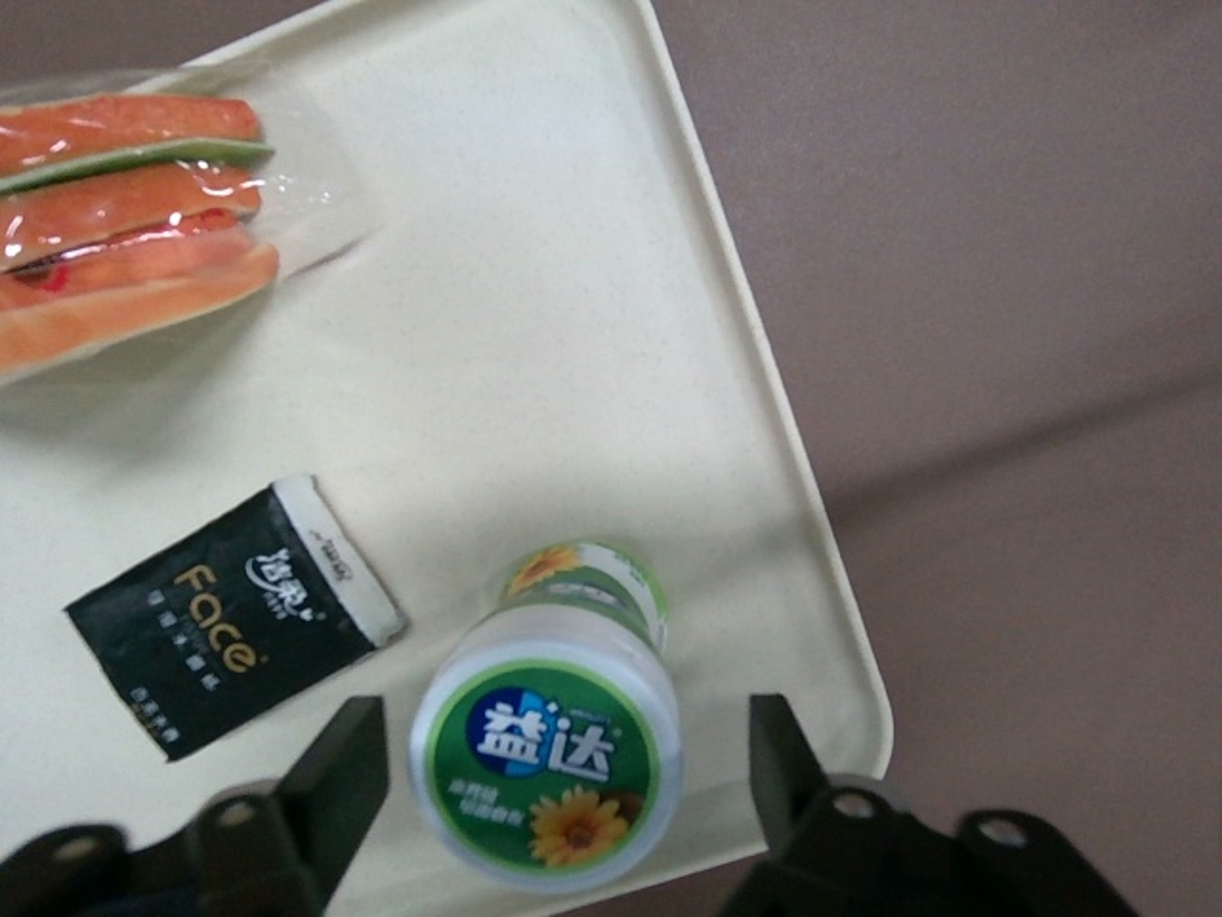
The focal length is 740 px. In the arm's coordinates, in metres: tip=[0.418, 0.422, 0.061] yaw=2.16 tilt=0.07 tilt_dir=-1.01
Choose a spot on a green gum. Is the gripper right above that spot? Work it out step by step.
Green gum: pixel (550, 755)
Going straight down, the gripper lands at: (573, 712)
Gap right in the image ≈ -0.001 m
Gap up in the image ≈ 0.000 m
Image right, in the arm's axes = (cos(yaw), sin(yaw)) = (cos(2.16), sin(2.16)) = (-0.556, 0.831)
Image up, in the arm's axes = (-sin(yaw), cos(yaw)) = (-0.831, -0.556)
Move = gap right × image right + gap up × image up = -0.001 × (-0.556, 0.831) + 0.000 × (-0.831, -0.556) = (0.001, -0.001) m
New position = tip + move = (0.418, 0.422) + (0.001, -0.001) = (0.419, 0.421) m
Distance to move = √(0.001² + (-0.001)²) = 0.001 m
Lined up (within 0.02 m)? 0.001 < 0.02, so yes
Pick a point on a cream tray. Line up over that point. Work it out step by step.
Cream tray: pixel (537, 344)
Going straight down, the gripper lands at: (573, 712)
Gap right in the image ≈ -0.017 m
Gap up in the image ≈ 0.079 m
Image right, in the arm's axes = (cos(yaw), sin(yaw)) = (cos(2.16), sin(2.16)) = (-0.556, 0.831)
Image up, in the arm's axes = (-sin(yaw), cos(yaw)) = (-0.831, -0.556)
Move = gap right × image right + gap up × image up = -0.017 × (-0.556, 0.831) + 0.079 × (-0.831, -0.556) = (-0.056, -0.058) m
New position = tip + move = (0.418, 0.422) + (-0.056, -0.058) = (0.362, 0.364) m
Distance to move = √((-0.056)² + (-0.058)²) = 0.081 m
Lined up before the move (within 0.02 m)? 0.081 ≥ 0.02, so no
